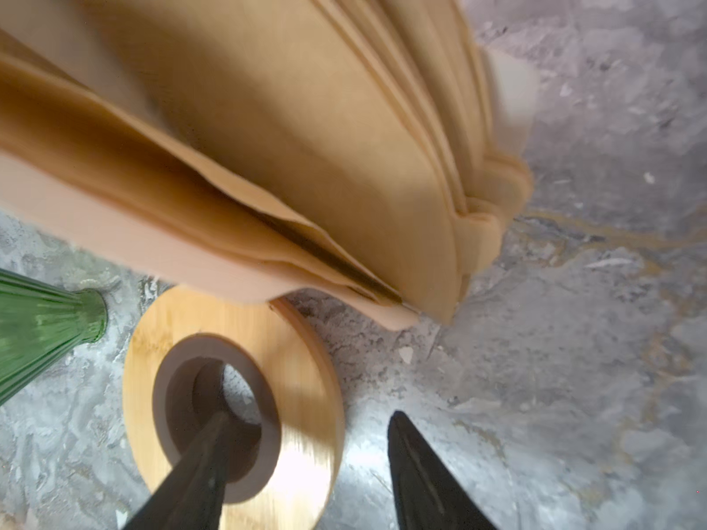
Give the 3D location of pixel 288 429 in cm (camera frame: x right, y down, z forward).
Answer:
(-2.3, 5.2, 10.0)

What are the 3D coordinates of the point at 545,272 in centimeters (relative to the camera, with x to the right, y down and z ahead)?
(6.0, 0.2, 10.6)

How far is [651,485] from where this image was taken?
0.338 ft

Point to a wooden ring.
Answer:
(226,321)

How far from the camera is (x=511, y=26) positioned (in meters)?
0.10

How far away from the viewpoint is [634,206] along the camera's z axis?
100mm

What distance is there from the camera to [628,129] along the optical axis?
10.0cm

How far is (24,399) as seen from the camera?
0.588 feet

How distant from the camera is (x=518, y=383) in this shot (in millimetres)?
109

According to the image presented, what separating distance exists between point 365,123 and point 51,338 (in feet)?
0.57

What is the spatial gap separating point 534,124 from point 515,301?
54 millimetres

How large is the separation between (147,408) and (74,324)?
70 mm

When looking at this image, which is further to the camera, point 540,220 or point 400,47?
point 540,220

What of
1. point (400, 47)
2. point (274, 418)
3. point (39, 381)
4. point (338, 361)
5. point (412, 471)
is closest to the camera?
point (400, 47)

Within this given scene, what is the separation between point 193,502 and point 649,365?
127 mm

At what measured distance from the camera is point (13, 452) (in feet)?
0.61

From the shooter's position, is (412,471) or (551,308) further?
(551,308)

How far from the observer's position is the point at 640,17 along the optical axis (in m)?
0.10
